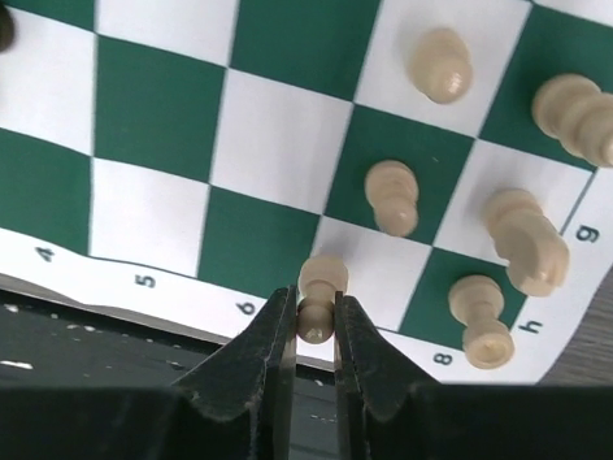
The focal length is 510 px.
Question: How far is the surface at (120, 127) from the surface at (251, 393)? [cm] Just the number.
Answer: 10.9

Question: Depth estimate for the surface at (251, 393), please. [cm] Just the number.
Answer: 7.7

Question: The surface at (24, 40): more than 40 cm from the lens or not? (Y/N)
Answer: N.

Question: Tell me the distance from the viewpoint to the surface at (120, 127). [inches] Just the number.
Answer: 6.2

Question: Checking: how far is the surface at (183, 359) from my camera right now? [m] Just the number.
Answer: 0.201

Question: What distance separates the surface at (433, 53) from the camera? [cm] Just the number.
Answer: 12.1

